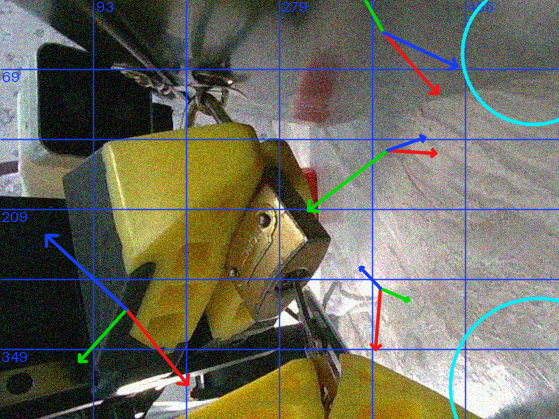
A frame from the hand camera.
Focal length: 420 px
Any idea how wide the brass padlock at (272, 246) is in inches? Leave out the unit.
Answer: 0.9
